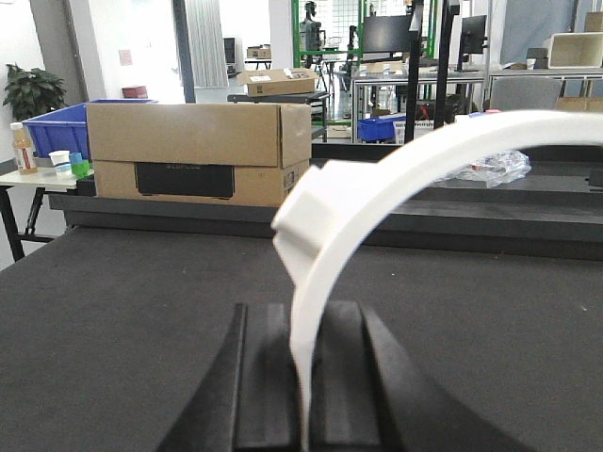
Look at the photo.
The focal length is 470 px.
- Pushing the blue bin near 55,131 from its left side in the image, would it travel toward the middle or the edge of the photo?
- the middle
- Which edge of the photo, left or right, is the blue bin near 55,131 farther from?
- right
